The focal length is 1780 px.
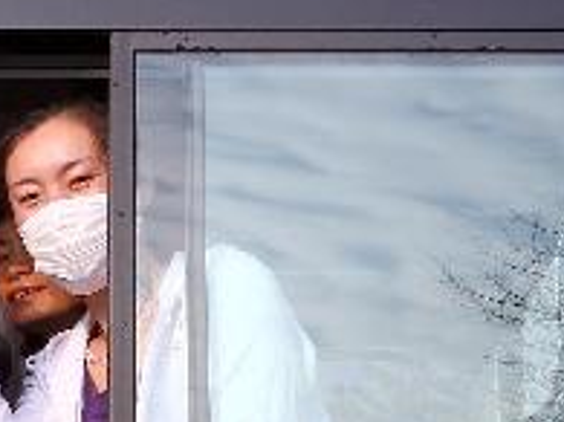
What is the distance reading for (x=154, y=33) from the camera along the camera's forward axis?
3161mm

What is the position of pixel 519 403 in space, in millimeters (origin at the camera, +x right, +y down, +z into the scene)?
(418, 339, 3143)

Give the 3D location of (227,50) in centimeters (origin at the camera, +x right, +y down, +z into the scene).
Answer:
(-10, -29, 317)

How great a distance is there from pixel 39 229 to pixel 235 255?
64 cm

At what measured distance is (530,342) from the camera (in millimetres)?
3185

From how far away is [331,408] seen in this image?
3131mm

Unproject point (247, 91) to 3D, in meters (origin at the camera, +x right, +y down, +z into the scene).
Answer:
(-0.06, -0.22, 3.20)

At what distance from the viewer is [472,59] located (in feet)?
10.4

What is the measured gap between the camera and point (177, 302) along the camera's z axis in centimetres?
314

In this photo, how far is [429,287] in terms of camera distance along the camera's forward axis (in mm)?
3205

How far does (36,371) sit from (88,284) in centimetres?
23

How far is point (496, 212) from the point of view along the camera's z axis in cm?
324

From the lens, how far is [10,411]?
3.47 m

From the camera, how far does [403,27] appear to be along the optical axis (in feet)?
10.4
